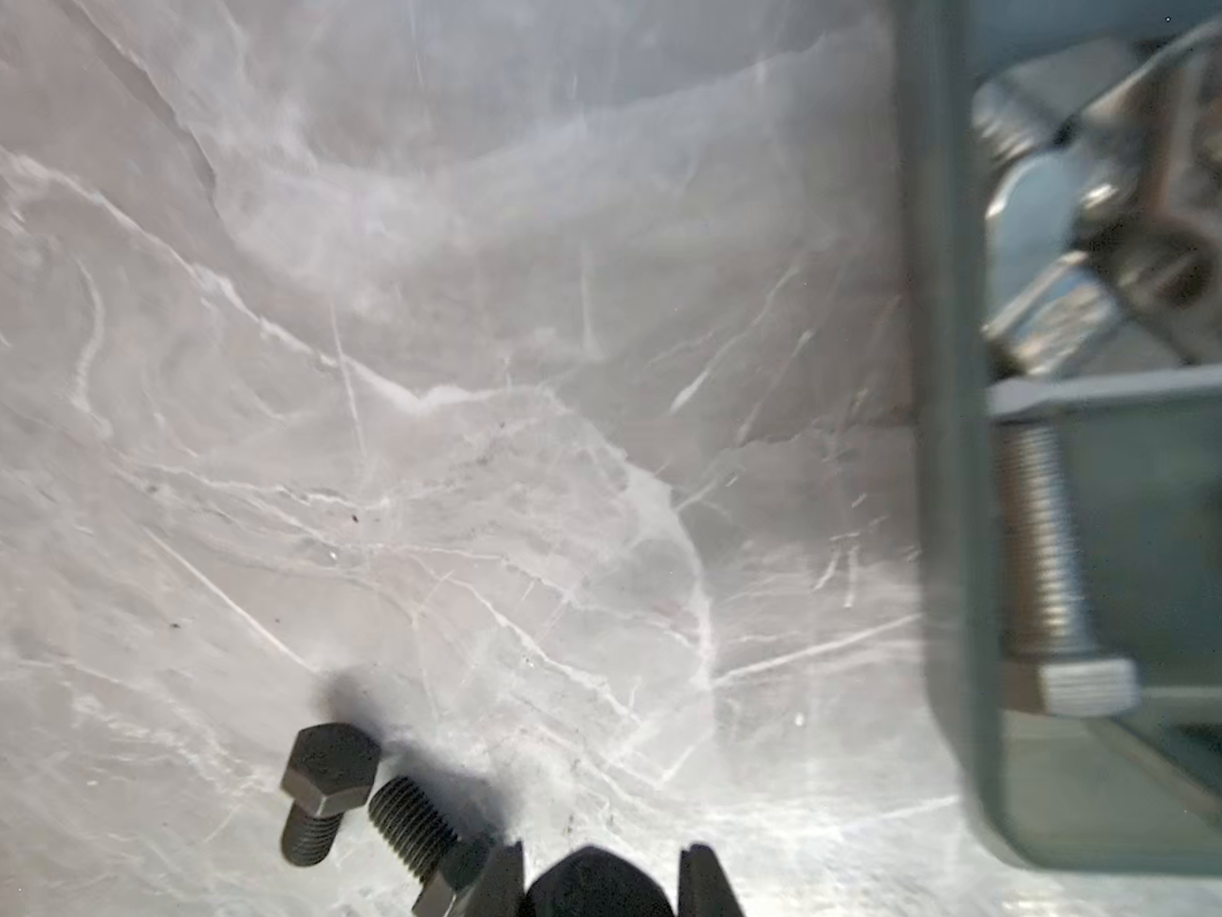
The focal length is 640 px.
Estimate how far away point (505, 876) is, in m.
0.085
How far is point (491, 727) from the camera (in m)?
0.168
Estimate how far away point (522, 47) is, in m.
0.155
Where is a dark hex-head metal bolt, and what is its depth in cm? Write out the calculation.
Position in the image: (330, 775)
Opposite edges: (302, 866), (345, 724)
Apparent span = √((345 - 302)² + (866 - 724)²) = 148 px
Actual span ≈ 3.7 cm
Depth = focal length × actual span / apparent span = 640 × 3.7 / 148 = 16.0 cm
